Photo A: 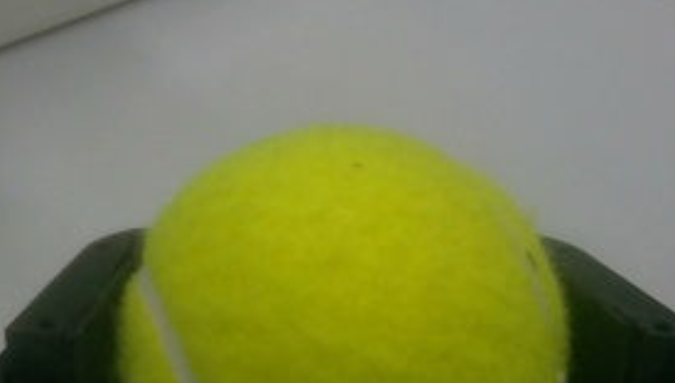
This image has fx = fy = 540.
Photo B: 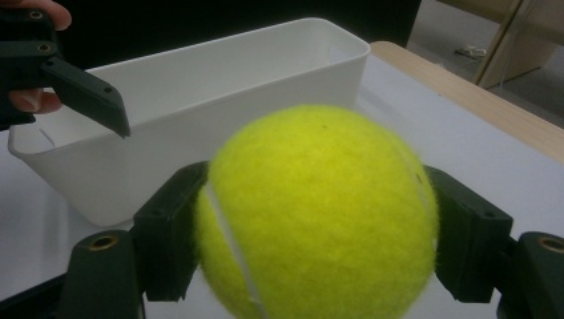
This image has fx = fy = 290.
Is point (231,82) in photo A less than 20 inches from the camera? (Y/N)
Y

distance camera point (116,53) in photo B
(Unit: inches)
approximately 40.5 inches

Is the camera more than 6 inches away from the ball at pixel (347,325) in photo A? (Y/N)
N

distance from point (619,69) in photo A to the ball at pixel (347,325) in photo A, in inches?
approximately 10.8 inches

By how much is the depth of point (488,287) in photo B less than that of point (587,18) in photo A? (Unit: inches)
9.7 inches

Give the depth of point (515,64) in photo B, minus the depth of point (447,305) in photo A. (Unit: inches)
57.8 inches

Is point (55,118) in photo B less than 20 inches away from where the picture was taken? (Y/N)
Y

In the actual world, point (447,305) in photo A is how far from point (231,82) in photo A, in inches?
approximately 8.7 inches

